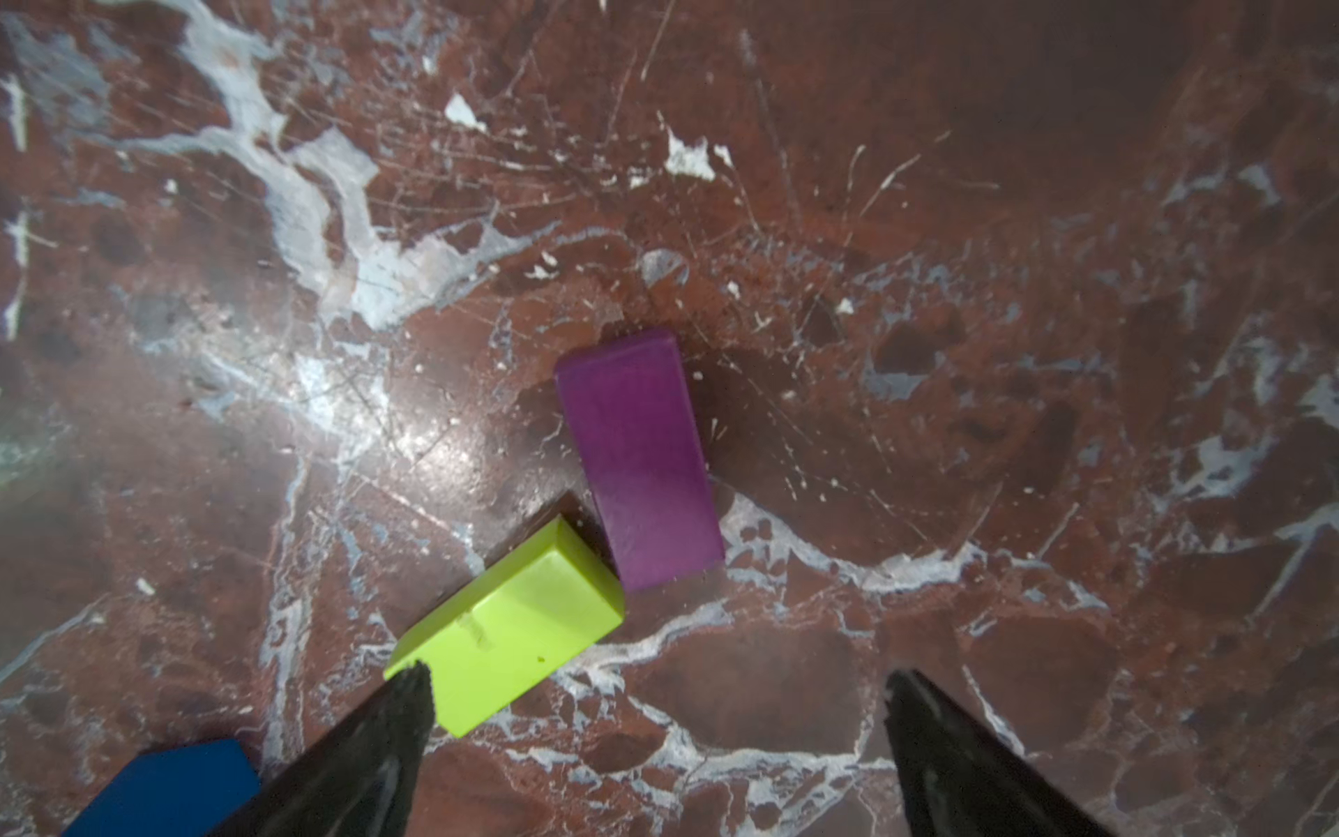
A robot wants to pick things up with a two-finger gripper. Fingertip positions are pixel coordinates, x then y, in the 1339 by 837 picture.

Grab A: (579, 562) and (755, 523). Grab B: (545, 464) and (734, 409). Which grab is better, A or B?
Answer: B

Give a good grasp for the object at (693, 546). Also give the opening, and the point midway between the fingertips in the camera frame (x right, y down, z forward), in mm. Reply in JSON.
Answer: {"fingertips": [[559, 474], [732, 437]], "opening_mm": 47, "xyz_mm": [-3, 9, 126]}

